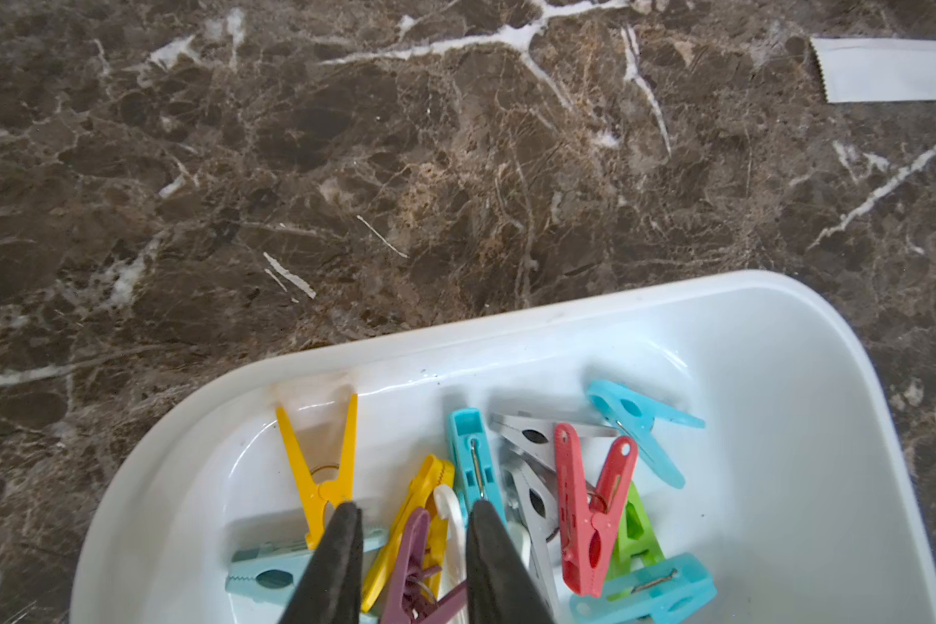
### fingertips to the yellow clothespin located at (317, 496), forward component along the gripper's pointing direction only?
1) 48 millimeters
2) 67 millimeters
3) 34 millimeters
3

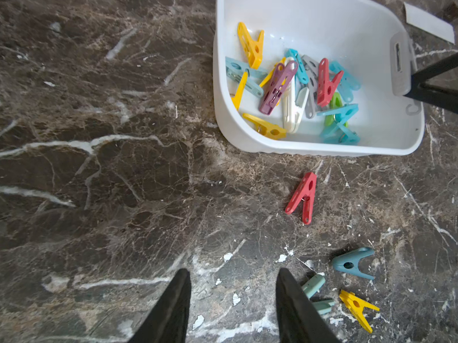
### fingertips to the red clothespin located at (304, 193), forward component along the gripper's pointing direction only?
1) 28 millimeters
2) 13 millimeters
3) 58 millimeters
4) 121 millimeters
4

